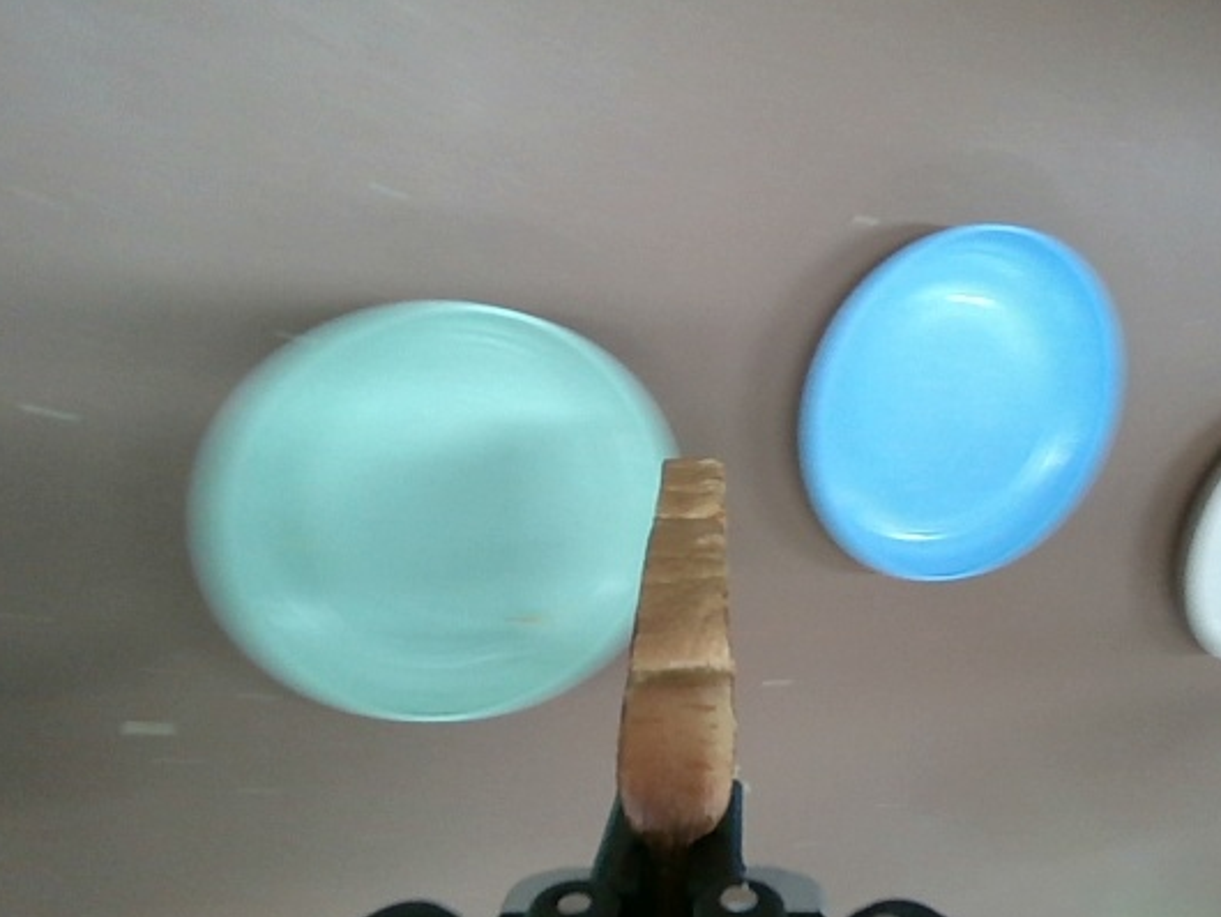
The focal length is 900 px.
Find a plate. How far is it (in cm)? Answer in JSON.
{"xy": [420, 505], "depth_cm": 41.1}
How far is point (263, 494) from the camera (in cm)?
37.8
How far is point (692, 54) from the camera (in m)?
0.400
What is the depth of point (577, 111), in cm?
38.9
